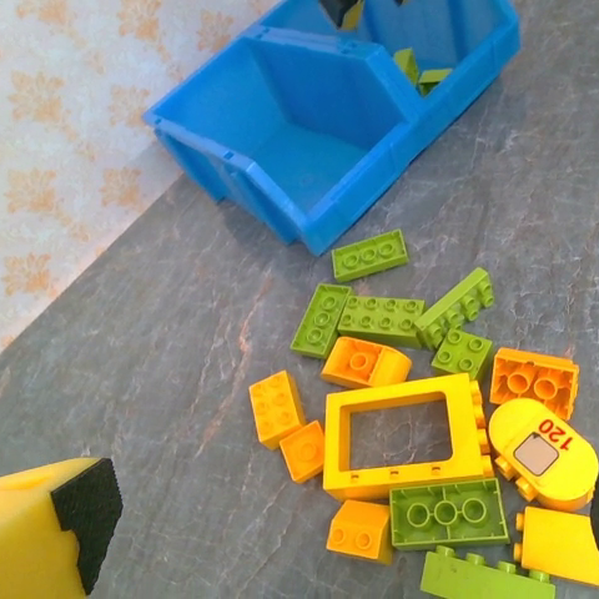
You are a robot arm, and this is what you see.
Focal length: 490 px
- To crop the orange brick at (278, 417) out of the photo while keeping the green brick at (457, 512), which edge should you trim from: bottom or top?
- top
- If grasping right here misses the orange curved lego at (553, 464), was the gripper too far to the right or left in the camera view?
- left
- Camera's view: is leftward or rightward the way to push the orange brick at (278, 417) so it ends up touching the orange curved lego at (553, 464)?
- rightward
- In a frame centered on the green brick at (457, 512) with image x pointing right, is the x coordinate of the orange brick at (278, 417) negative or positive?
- negative
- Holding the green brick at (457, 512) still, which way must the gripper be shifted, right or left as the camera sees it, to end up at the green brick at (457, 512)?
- right
